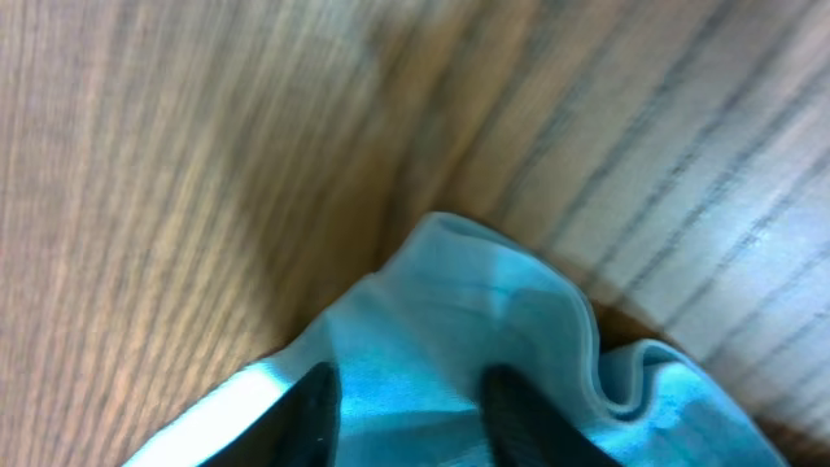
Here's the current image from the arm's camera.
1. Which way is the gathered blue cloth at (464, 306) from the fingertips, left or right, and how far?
About 1.1 centimeters to the right, I think.
